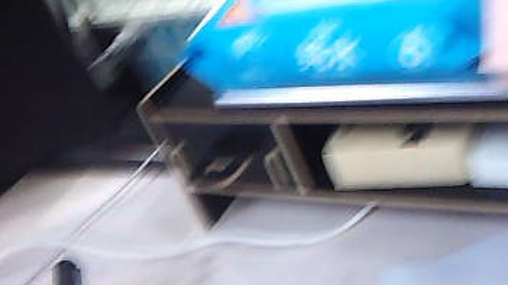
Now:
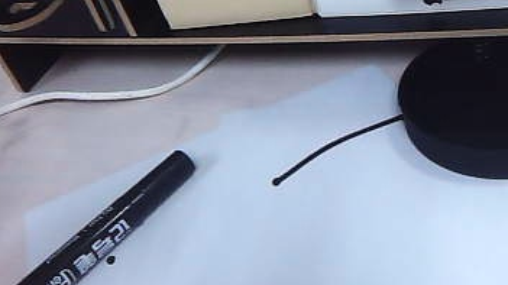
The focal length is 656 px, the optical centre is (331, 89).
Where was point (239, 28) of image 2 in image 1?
[399, 192]
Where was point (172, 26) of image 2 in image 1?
[338, 187]
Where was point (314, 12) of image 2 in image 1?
[468, 182]
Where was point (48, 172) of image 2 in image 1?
out of view
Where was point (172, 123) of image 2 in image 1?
[337, 274]
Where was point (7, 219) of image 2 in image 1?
out of view
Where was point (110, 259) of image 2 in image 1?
out of view
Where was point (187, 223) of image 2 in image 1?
out of view
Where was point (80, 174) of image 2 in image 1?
out of view
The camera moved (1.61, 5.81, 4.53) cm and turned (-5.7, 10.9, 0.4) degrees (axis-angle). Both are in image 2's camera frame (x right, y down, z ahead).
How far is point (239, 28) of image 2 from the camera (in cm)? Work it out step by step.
Same point in image 1: (399, 192)
Lens distortion: small
Without the rotation = (399, 192) rotated by (5.7, -10.9, -0.4) degrees = (274, 126)
Disparity in y = 126 - 28 = 98 px
Pixels from centre = 126 - 89 = 37 px
Depth = (focal length * move down - pixels from centre * move ahead) / disparity = (656 * 5.81 - 37 * 4.53) / 98 = (3811.36 - 167.61) / 98 = 3643.75 / 98 = 37.2 cm
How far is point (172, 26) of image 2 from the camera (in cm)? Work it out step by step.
Same point in image 1: (338, 187)
Lens distortion: small
Without the rotation = (338, 187) rotated by (5.7, -10.9, -0.4) degrees = (213, 122)
Disparity in y = 122 - 26 = 96 px
Pixels from centre = 122 - 89 = 33 px
Depth = (focal length * move down - pixels from centre * move ahead) / disparity = (656 * 5.81 - 33 * 4.53) / 96 = (3811.36 - 149.49) / 96 = 3661.87 / 96 = 38.1 cm
